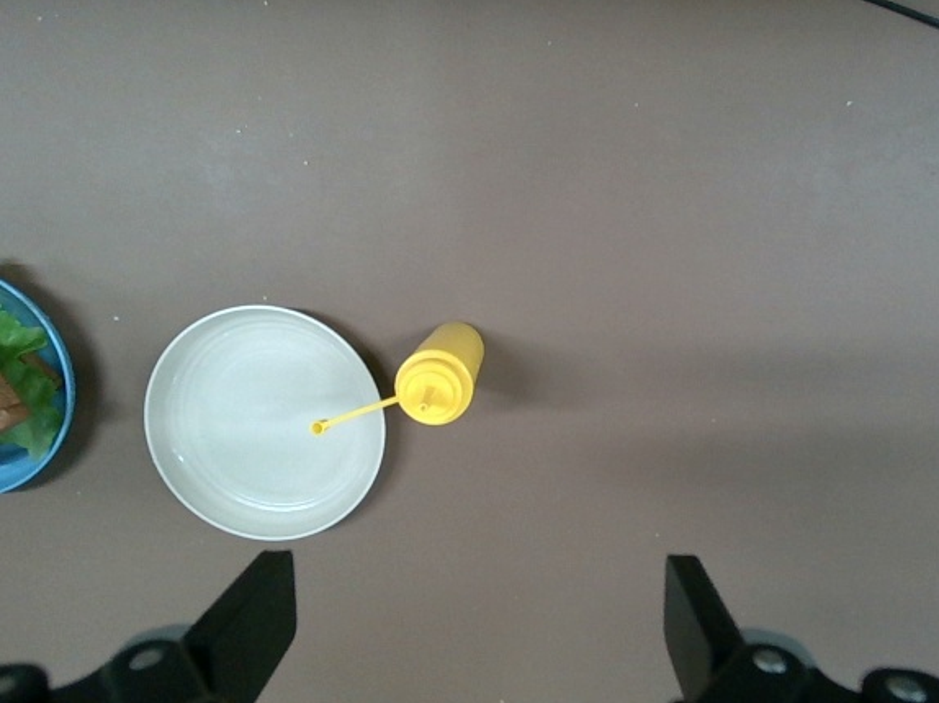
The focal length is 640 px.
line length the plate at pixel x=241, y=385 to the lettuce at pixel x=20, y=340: 172 mm
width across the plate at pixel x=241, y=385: 195 mm
